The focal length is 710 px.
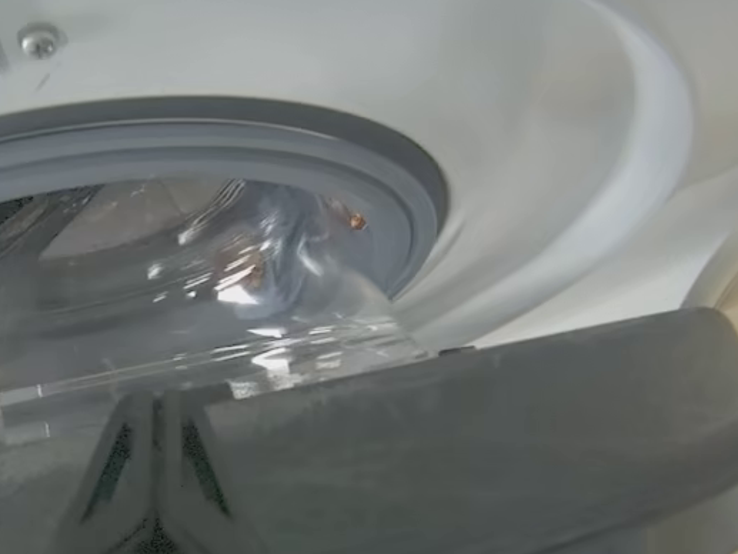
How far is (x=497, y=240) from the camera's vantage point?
1.206ft

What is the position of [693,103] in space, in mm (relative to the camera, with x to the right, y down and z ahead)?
(89, -49, 235)

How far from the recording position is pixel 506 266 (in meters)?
0.406

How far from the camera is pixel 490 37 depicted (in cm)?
19.0

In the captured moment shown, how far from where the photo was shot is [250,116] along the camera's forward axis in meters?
0.191

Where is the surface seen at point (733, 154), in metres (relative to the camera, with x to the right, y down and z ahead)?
(0.123, -0.042, 0.291)

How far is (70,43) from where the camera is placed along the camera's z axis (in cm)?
13.7

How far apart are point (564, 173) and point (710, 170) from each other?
1.96 inches

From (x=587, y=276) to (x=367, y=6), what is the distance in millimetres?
302

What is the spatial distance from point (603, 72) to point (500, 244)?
155 mm

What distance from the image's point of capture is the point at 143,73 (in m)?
0.157

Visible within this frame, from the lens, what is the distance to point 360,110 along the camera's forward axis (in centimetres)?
20.8

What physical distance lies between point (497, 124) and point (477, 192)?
0.185 feet

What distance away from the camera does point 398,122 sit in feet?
0.727

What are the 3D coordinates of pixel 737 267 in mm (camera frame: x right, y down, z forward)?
(151, -3, 354)

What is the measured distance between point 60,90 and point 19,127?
0.060 ft

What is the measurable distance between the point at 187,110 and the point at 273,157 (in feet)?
0.110

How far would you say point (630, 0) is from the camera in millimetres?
163
